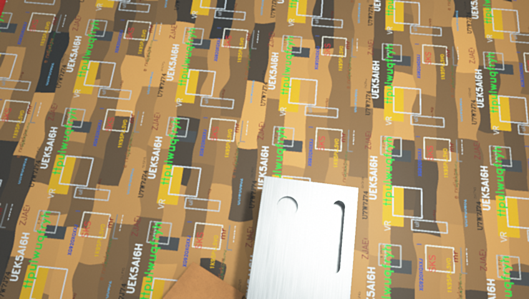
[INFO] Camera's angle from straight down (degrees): 19
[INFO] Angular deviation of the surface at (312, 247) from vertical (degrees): 90
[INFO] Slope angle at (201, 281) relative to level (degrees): 34
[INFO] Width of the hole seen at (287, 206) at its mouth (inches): 1.1
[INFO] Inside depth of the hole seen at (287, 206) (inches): 0.4
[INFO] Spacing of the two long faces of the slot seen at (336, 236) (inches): 0.7
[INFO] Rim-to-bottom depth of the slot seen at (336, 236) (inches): 0.8
